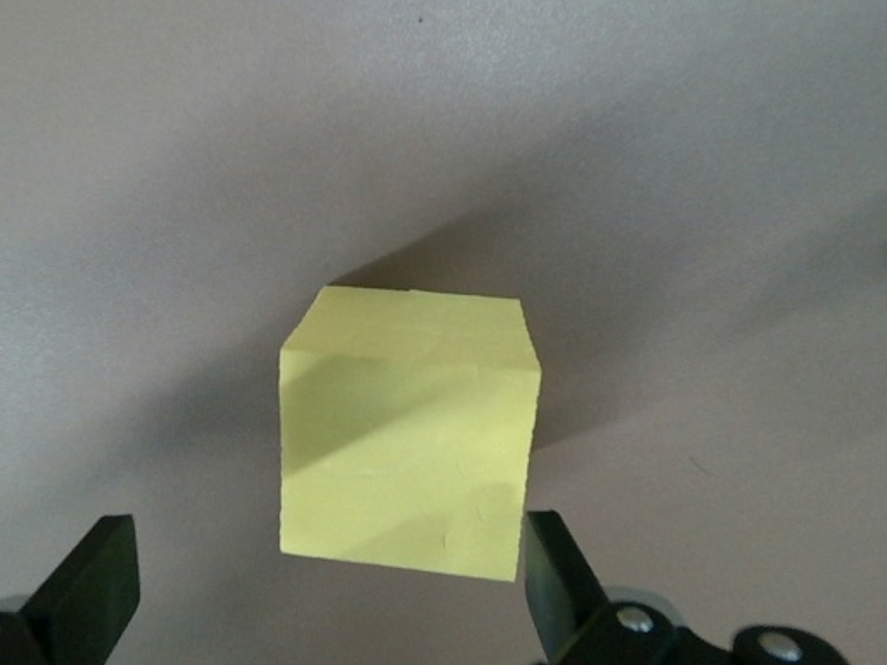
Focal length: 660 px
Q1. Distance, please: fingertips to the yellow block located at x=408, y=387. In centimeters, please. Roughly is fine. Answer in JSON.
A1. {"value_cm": 4}

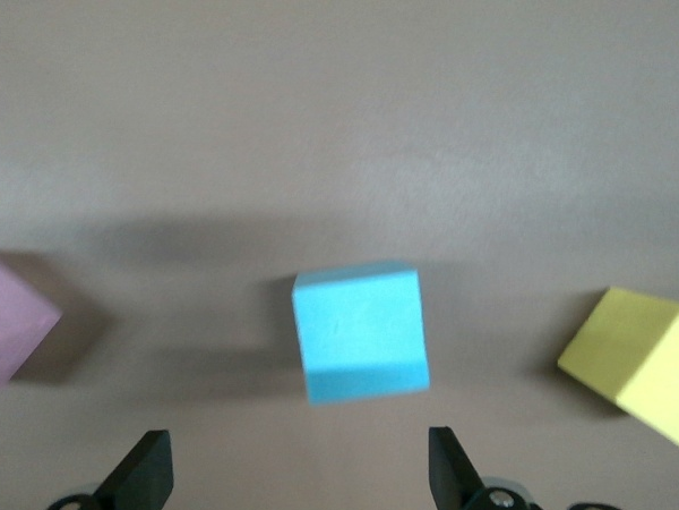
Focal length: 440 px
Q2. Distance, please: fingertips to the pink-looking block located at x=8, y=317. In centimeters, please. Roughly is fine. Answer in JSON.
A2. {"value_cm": 18}

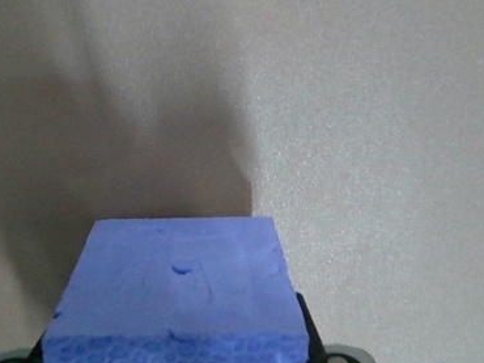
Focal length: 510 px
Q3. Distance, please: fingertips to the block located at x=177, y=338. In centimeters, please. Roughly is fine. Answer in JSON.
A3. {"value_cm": 6}

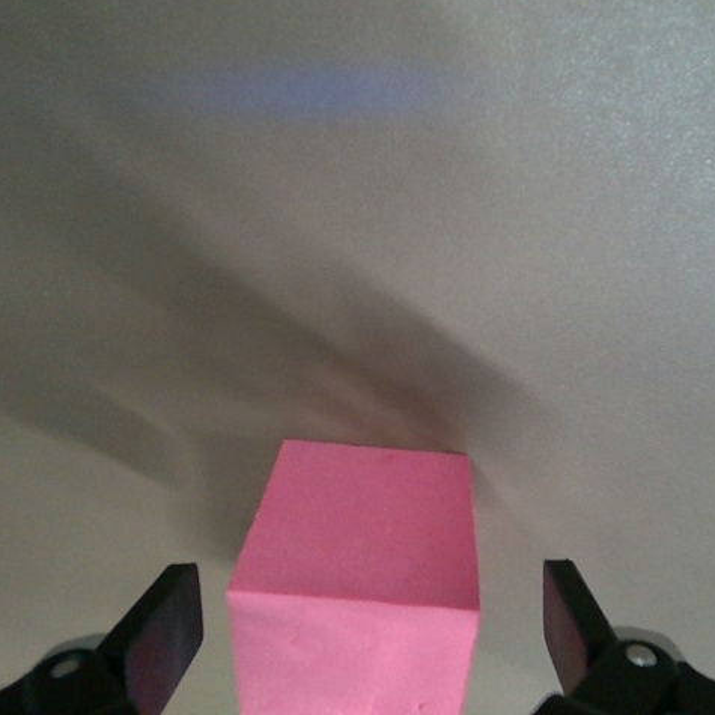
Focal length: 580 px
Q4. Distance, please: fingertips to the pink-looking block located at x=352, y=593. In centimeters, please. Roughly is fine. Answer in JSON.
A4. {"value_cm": 3}

